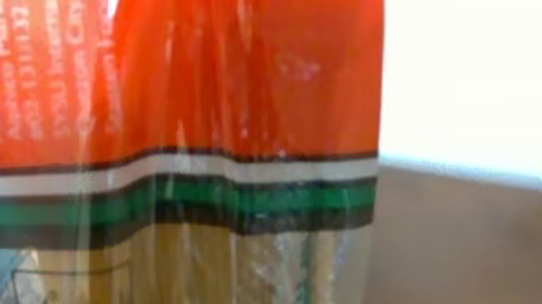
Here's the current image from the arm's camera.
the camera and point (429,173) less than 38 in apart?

Yes.

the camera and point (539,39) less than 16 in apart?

No.

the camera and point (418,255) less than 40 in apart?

Yes.

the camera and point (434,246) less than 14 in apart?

No.

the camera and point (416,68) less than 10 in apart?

No.

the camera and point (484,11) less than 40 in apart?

Yes.

